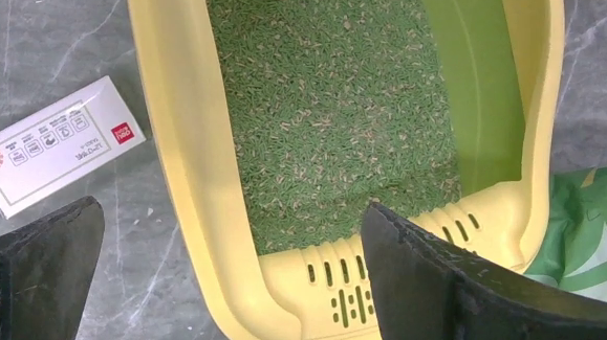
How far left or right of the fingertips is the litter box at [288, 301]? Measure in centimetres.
Roughly 3cm to the right.
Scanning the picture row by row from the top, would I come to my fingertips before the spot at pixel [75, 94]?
No.
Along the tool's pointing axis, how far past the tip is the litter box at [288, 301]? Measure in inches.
About 1in, forward only.
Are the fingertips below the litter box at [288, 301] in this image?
No.
